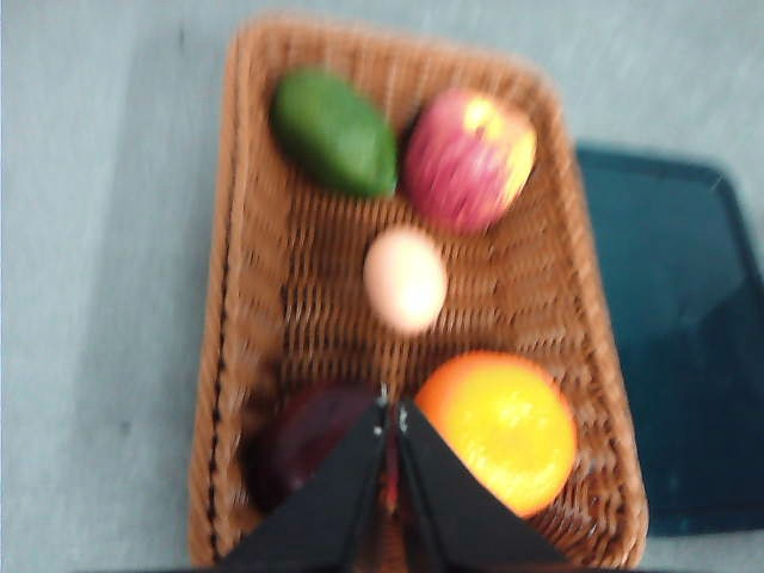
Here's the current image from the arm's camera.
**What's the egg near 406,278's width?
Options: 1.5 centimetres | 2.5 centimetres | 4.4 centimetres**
4.4 centimetres

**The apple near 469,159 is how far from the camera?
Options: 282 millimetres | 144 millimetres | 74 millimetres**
282 millimetres

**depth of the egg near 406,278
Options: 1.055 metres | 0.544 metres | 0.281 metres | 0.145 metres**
0.281 metres

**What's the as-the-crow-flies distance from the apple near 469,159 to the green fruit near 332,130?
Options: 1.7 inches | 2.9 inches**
2.9 inches

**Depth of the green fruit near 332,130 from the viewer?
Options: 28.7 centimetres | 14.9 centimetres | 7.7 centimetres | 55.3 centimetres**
28.7 centimetres

